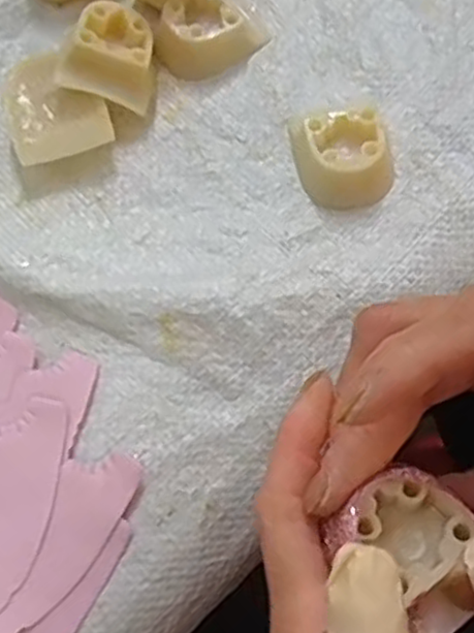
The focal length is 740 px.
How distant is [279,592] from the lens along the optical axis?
19.2cm

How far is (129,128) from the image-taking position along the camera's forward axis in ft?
1.031

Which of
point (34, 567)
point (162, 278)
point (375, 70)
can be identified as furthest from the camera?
point (375, 70)

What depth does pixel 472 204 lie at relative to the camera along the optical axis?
292 mm

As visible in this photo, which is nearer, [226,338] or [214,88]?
[226,338]

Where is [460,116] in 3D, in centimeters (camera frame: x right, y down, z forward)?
(9.3, -8.4, 30.6)

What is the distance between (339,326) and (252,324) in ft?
0.108

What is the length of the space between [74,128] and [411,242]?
0.464 feet

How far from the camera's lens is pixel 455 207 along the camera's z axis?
292mm

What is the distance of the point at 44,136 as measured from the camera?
0.297 meters

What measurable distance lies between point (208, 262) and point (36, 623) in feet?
0.468

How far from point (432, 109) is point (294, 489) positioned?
18.4cm

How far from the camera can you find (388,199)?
29.7 cm

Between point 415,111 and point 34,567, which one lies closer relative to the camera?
point 34,567

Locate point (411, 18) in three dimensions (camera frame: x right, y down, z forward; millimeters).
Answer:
(77, -131, 323)

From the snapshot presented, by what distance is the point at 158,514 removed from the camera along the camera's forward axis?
263 millimetres

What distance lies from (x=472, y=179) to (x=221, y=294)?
11.3cm

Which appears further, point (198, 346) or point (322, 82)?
point (322, 82)

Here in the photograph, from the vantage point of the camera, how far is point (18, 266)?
287 millimetres

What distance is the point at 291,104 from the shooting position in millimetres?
314

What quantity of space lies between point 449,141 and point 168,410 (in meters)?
0.159

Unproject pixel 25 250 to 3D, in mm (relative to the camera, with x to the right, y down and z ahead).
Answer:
(-83, -26, 292)

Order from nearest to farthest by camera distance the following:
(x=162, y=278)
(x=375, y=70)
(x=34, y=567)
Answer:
(x=34, y=567) → (x=162, y=278) → (x=375, y=70)
